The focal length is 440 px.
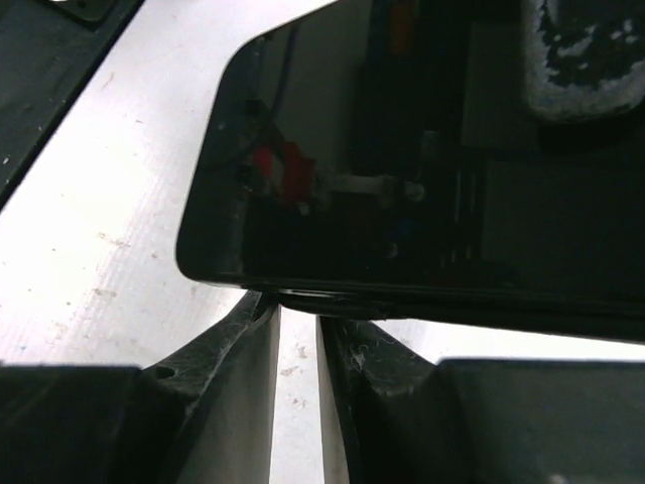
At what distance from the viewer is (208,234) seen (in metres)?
0.097

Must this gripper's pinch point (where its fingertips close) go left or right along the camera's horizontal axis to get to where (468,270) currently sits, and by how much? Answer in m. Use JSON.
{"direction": "right", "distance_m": 0.029}

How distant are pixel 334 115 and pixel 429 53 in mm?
20

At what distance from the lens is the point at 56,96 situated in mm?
287

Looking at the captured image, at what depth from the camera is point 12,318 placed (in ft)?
0.823

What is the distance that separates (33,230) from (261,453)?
0.243 metres

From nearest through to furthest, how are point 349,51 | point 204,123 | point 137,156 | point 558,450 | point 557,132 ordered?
point 558,450, point 557,132, point 349,51, point 137,156, point 204,123

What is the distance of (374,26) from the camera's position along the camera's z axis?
8.5 cm

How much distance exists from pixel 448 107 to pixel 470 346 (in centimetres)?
32.3

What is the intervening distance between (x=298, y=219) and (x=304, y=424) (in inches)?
9.94

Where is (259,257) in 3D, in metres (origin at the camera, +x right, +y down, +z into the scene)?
(-0.012, 0.003, 0.085)

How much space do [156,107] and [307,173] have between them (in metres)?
0.271

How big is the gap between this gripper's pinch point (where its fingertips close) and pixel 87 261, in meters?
0.188

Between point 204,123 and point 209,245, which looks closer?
point 209,245

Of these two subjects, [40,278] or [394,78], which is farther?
[40,278]

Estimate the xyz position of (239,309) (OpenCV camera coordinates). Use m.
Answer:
(-0.023, 0.018, 0.118)

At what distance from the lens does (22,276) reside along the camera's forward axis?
0.845ft

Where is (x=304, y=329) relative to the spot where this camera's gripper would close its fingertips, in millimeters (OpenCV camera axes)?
(-4, 44, 164)

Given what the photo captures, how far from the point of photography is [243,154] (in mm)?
96

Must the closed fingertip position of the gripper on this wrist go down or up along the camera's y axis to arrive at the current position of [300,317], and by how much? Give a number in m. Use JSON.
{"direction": "down", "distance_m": 0.036}

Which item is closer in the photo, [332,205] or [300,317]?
[332,205]

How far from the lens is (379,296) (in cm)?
7.0

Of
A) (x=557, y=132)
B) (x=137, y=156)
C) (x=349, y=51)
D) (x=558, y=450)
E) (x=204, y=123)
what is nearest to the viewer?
(x=558, y=450)

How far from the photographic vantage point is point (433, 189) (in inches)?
2.66

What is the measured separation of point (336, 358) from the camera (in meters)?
0.088

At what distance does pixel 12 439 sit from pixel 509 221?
0.192 feet

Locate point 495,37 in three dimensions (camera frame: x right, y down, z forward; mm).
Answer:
(27, -32, 70)
